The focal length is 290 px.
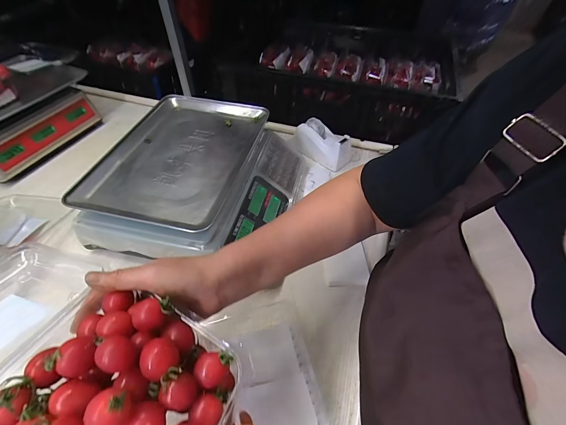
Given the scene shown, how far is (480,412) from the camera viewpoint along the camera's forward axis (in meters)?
0.177

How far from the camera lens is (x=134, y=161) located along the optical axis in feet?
1.677

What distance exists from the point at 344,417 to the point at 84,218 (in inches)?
18.70

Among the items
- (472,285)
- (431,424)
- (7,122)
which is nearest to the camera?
(431,424)

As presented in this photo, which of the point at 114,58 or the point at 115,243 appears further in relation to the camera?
the point at 114,58

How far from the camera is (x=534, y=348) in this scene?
181mm

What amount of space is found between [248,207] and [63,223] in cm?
38.1

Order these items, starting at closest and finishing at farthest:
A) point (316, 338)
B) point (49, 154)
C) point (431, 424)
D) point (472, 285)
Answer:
1. point (431, 424)
2. point (472, 285)
3. point (316, 338)
4. point (49, 154)

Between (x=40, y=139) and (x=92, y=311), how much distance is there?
60.4cm

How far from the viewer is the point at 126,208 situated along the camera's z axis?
43.5 centimetres

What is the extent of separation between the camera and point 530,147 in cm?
19.8

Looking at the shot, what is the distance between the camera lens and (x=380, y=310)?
29.0 cm

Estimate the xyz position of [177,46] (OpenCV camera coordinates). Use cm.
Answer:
(-25.3, -39.9, 70.4)

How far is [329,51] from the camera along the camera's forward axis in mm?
1021

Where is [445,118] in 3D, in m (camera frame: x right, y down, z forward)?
(0.158, -0.091, 0.284)

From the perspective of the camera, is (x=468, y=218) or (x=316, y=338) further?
(x=316, y=338)

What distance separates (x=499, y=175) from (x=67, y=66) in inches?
36.72

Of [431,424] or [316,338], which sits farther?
[316,338]

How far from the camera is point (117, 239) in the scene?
46.4cm

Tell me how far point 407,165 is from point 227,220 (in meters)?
0.274

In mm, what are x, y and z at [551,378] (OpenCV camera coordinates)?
(158, 98, 173)

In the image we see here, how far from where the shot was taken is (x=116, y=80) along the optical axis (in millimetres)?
997

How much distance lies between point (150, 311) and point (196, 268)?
0.176ft
